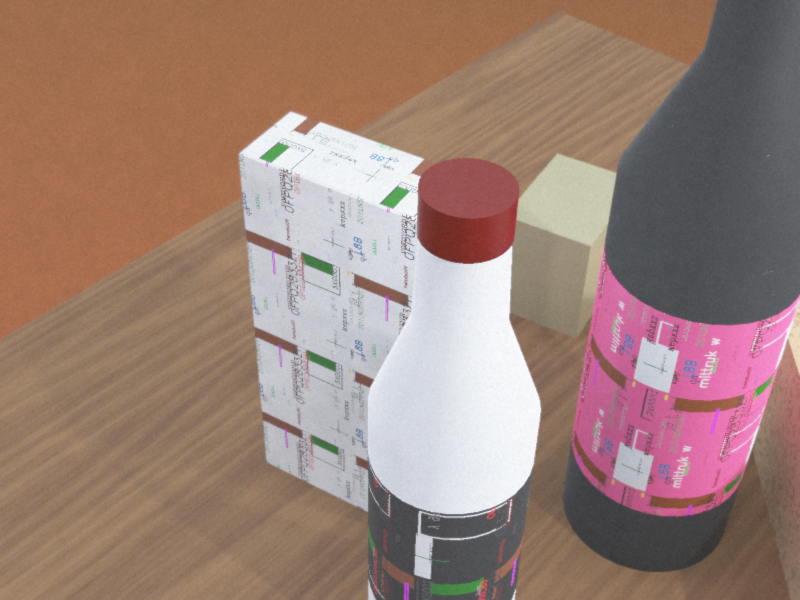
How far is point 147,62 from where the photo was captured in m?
2.554

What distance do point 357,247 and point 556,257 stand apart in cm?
19.2

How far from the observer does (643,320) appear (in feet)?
1.439

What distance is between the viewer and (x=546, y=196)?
24.57 inches

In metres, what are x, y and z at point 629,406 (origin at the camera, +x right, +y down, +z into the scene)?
(0.091, 0.042, 0.468)

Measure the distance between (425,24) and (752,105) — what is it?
2379 mm

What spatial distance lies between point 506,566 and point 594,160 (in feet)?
1.254

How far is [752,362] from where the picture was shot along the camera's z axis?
44.3cm

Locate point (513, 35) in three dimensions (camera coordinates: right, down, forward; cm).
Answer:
(25.6, -59.6, 266.7)

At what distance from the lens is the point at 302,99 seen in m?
2.454

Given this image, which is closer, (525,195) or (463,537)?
(463,537)

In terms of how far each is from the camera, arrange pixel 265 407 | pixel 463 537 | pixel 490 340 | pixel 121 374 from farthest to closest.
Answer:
1. pixel 121 374
2. pixel 265 407
3. pixel 463 537
4. pixel 490 340

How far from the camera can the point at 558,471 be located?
1.864ft

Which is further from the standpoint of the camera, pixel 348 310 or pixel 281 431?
pixel 281 431

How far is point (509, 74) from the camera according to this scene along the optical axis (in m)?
0.839

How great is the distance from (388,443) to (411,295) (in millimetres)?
70

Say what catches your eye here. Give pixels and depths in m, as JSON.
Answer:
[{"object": "block", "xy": [560, 244], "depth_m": 0.604}]

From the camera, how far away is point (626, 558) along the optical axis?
0.524m
